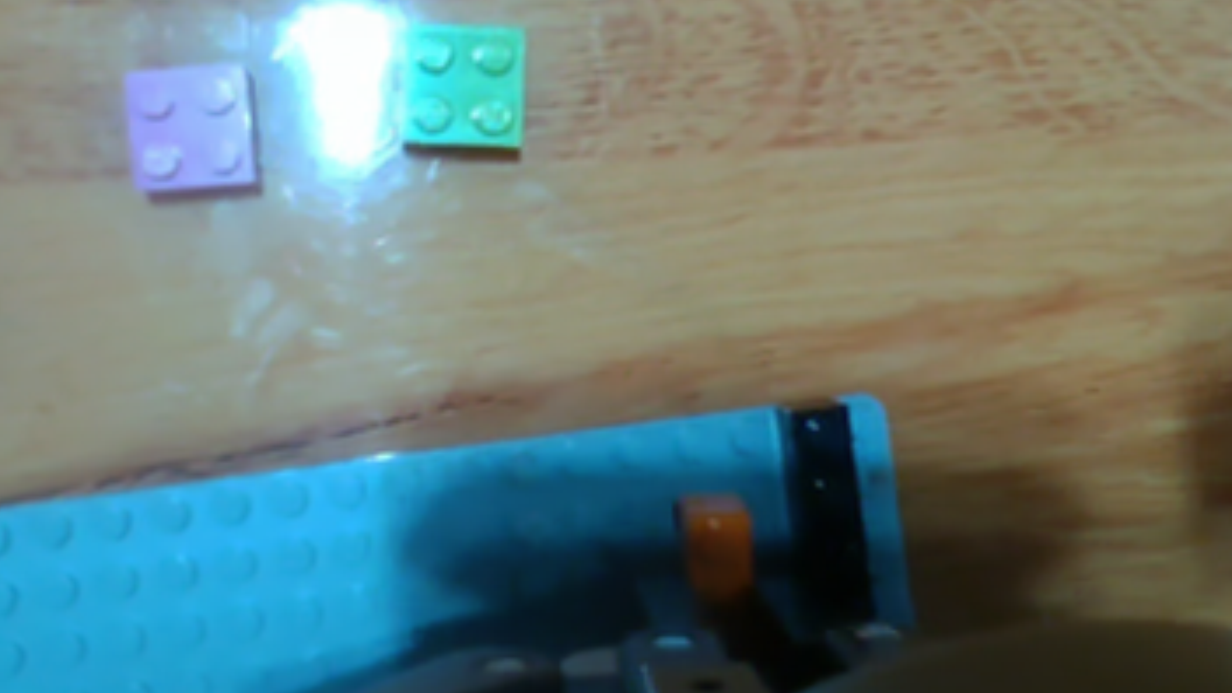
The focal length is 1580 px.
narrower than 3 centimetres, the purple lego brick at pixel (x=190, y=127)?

Yes

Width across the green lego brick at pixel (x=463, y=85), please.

1.6 centimetres

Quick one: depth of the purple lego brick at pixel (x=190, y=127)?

21.1 centimetres

